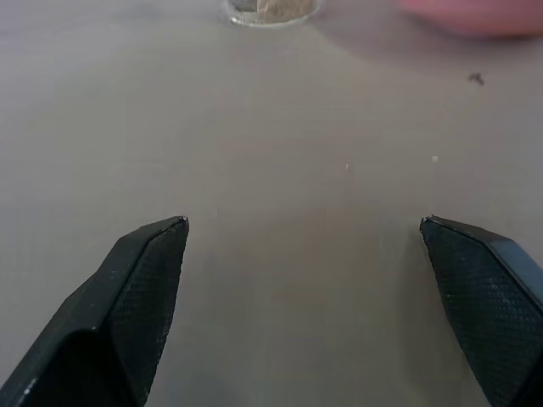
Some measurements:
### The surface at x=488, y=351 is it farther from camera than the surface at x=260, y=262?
No

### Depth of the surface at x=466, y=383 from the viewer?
0.075 m

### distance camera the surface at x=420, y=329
0.084 m

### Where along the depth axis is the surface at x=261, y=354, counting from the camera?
0.077 m

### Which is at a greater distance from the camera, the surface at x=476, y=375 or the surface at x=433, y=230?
The surface at x=433, y=230

